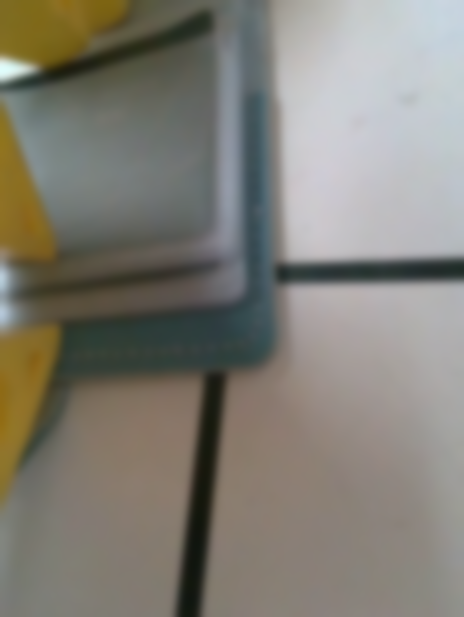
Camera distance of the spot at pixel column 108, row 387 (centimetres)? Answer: 8.9 cm
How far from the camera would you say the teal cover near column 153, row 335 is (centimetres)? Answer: 8.5 cm
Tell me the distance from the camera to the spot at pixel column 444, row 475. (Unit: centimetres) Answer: 6.8 cm
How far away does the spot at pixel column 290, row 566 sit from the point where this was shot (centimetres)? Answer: 7.0 cm
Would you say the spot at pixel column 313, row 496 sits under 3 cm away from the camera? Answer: Nope
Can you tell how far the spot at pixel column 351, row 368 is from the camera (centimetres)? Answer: 7.6 cm
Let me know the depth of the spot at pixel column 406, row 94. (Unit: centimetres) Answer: 8.9 cm
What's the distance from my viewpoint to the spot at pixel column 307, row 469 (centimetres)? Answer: 7.3 cm
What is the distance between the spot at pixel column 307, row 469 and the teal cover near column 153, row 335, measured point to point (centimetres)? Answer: 3.4 cm
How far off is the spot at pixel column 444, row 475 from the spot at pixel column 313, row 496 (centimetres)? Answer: 1.8 cm
